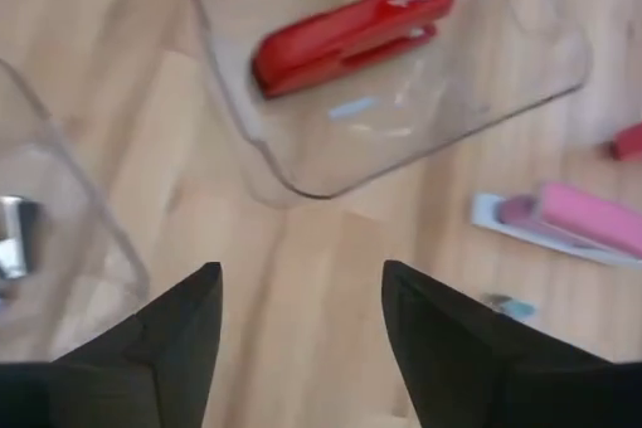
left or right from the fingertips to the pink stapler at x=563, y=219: right
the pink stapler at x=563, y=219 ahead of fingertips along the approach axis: 184 mm
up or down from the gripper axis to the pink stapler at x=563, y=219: down
